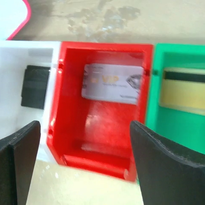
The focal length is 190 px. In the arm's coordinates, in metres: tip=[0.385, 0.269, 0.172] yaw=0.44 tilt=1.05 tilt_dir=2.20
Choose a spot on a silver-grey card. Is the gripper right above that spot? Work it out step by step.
Silver-grey card: pixel (112, 82)
Going straight down, the gripper lands at: (116, 126)
Gap right in the image ≈ -0.004 m
Gap up in the image ≈ 0.071 m
Image right, in the arm's axes = (cos(yaw), sin(yaw)) = (cos(0.44), sin(0.44)) = (0.905, 0.426)
Image up, in the arm's axes = (-sin(yaw), cos(yaw)) = (-0.426, 0.905)
Move = gap right × image right + gap up × image up = -0.004 × (0.905, 0.426) + 0.071 × (-0.426, 0.905) = (-0.034, 0.063) m
New position = tip + move = (0.385, 0.269) + (-0.034, 0.063) = (0.351, 0.332) m
Distance to move = √((-0.034)² + 0.063²) = 0.072 m
Lined up (within 0.02 m)? 0.072 ≥ 0.02, so no
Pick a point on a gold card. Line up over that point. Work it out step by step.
Gold card: pixel (200, 91)
Going straight down, the gripper lands at: (116, 126)
Gap right in the image ≈ 0.121 m
Gap up in the image ≈ 0.049 m
Image right, in the arm's axes = (cos(yaw), sin(yaw)) = (cos(0.44), sin(0.44)) = (0.905, 0.426)
Image up, in the arm's axes = (-sin(yaw), cos(yaw)) = (-0.426, 0.905)
Move = gap right × image right + gap up × image up = 0.121 × (0.905, 0.426) + 0.049 × (-0.426, 0.905) = (0.089, 0.096) m
New position = tip + move = (0.385, 0.269) + (0.089, 0.096) = (0.474, 0.365) m
Distance to move = √(0.089² + 0.096²) = 0.131 m
Lined up before moving (within 0.02 m)? 0.131 ≥ 0.02, so no
